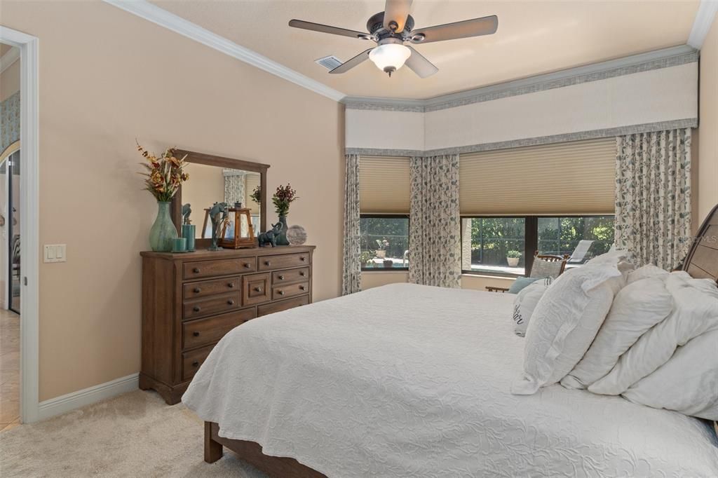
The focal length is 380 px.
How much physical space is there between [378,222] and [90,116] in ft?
11.2

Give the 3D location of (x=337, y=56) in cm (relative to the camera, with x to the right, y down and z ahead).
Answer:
(-21, -181, 375)

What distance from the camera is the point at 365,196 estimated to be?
504 centimetres

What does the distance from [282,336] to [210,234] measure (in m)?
1.95

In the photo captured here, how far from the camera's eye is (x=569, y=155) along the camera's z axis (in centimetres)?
413

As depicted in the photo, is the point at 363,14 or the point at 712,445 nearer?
the point at 712,445

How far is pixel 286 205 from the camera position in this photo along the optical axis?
3.99 metres

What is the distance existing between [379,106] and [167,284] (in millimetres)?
3422

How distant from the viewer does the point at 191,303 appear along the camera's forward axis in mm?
2820

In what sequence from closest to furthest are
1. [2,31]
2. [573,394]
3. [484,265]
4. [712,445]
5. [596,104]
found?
[712,445]
[573,394]
[2,31]
[596,104]
[484,265]

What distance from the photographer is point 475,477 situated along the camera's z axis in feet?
3.88

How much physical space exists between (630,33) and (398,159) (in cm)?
267

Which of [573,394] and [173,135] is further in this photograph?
[173,135]

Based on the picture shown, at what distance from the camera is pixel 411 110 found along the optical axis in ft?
16.4

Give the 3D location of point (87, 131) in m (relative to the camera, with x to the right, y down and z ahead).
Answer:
(-1.94, -0.77, 2.71)

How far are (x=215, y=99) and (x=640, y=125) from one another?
4.06 m

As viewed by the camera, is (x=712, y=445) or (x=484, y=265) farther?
(x=484, y=265)

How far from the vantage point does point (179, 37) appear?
10.6 feet

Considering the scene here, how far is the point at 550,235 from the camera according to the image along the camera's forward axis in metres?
4.40

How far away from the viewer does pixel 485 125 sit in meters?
4.58

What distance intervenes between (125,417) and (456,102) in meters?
4.63

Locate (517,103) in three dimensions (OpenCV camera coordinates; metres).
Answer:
(1.83, -1.57, 4.36)

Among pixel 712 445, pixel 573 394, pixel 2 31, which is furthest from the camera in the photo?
pixel 2 31
